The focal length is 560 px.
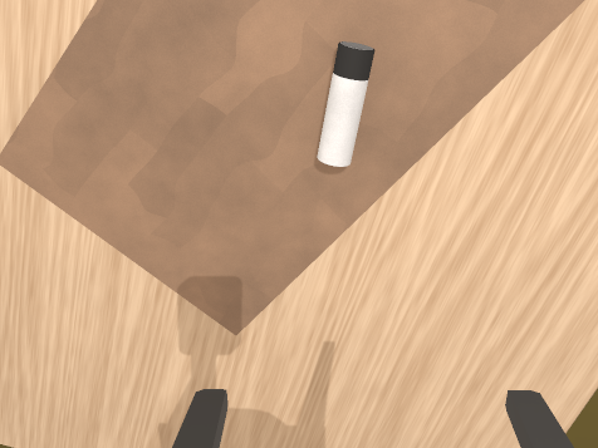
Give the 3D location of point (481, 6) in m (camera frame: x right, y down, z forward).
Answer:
(0.102, -0.121, 0.302)

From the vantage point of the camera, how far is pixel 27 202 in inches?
15.62

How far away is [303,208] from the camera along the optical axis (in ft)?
1.216

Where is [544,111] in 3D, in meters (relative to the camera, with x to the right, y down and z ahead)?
(0.147, -0.068, 0.325)

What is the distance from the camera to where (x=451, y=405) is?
1.426ft

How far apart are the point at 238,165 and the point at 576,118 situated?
210 millimetres

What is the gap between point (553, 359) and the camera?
0.404 meters

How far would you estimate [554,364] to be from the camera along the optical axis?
40.6 cm

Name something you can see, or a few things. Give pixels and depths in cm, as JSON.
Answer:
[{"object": "battery", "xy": [344, 103], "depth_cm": 31.4}]

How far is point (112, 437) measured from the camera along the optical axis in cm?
49.4

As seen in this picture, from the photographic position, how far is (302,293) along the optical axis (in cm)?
40.4

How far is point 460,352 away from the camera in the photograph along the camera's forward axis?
1.347ft

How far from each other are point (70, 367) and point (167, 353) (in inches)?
3.36

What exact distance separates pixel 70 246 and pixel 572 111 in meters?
0.349
